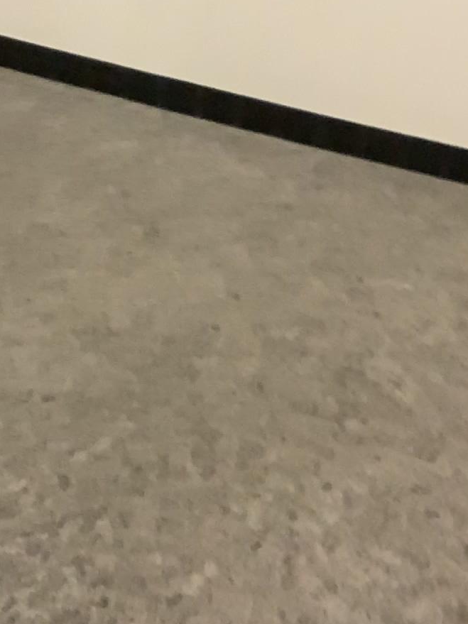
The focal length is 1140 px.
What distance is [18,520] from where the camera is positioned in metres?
1.96

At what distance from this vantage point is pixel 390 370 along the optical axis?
7.40 feet

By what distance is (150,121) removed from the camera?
9.03ft

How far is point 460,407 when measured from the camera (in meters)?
2.21

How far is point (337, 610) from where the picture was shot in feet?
6.21

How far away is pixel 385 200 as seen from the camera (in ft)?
8.55

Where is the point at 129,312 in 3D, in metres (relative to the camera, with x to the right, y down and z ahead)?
(-0.21, 0.00, 2.32)

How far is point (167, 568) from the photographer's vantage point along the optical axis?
192 cm

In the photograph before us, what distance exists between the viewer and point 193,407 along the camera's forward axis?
2.16 meters

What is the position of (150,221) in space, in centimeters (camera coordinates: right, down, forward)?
(-18, -20, 251)

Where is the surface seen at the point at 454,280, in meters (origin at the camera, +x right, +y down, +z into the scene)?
(0.46, -0.07, 2.45)

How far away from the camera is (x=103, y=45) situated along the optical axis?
105 inches
